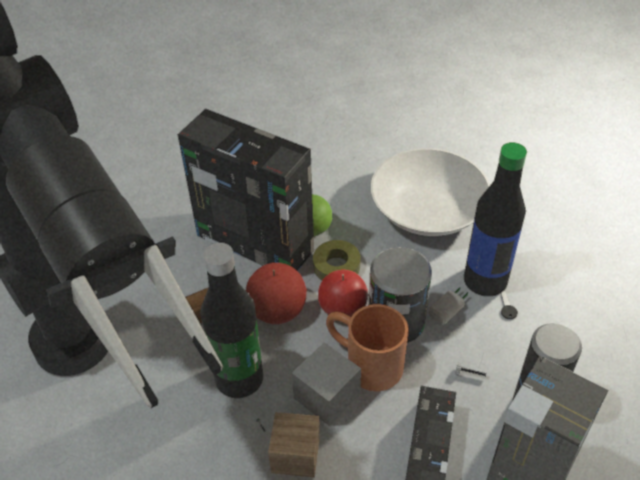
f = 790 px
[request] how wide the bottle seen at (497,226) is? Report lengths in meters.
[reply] Around 0.057 m.
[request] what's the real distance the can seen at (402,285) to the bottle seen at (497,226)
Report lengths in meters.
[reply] Around 0.138 m.
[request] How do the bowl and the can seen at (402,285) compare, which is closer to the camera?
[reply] The can.
